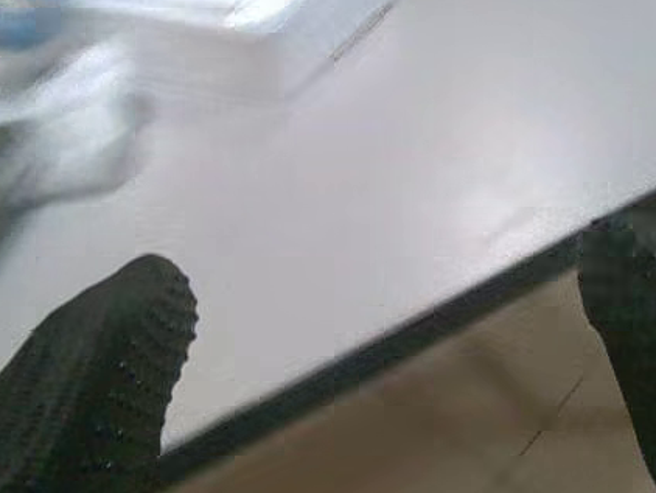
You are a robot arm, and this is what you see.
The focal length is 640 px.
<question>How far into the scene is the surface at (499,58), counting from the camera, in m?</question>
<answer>About 0.266 metres.</answer>
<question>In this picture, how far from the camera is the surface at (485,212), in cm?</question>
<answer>20.4 centimetres.</answer>
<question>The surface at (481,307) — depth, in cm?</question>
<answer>I'd say 18.8 centimetres.</answer>
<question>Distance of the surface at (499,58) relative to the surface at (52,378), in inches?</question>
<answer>approx 9.5 inches</answer>
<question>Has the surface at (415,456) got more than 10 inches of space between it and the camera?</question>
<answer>Yes</answer>
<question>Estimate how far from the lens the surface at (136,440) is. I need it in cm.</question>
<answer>Depth: 7.9 centimetres.</answer>
